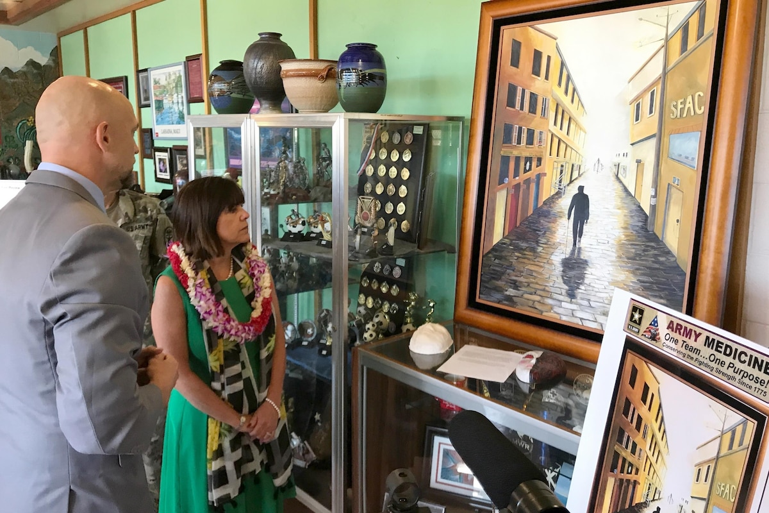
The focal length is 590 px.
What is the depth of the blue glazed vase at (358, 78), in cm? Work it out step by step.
Edges: (361, 42), (361, 112)
Real size ≈ 23.2 cm
Size in the image = 112 − 42 = 70 px
Depth = focal length × real size ÷ size in the image = 590 × 23.2 ÷ 70 = 195.5 cm
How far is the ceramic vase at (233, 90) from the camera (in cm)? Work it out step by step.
Edges: (231, 59), (231, 114)
Real size ≈ 22.6 cm
Size in the image = 114 − 59 = 55 px
Depth = focal length × real size ÷ size in the image = 590 × 22.6 ÷ 55 = 242.4 cm
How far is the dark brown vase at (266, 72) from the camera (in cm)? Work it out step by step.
Edges: (278, 33), (259, 112)
Real size ≈ 31.6 cm
Size in the image = √((278 − 259)² + (112 − 33)²) = 81 px
Depth = focal length × real size ÷ size in the image = 590 × 31.6 ÷ 81 = 230.2 cm
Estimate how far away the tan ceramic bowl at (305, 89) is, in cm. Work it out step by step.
Edges: (283, 85), (337, 86)
Real size ≈ 18.8 cm
Size in the image = √((337 − 283)² + (86 − 85)²) = 54 px
Depth = focal length × real size ÷ size in the image = 590 × 18.8 ÷ 54 = 205.4 cm
